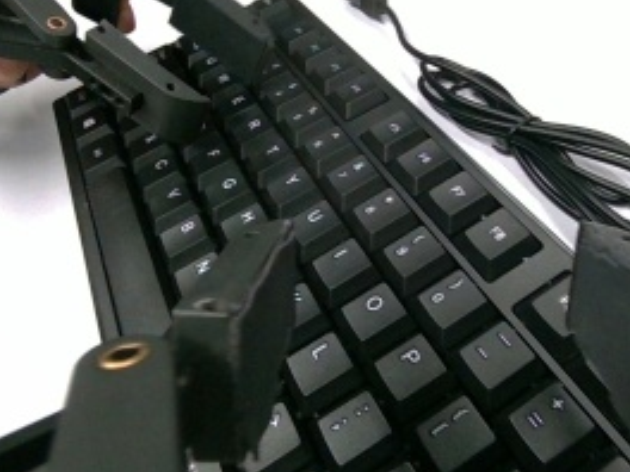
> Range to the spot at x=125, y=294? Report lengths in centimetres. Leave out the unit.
17.4
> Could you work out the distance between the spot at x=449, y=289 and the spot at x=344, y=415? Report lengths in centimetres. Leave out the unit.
4.2
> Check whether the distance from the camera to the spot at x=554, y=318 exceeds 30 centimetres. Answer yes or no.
no
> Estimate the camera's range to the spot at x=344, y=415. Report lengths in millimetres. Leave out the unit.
126
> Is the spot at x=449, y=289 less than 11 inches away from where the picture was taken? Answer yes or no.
yes
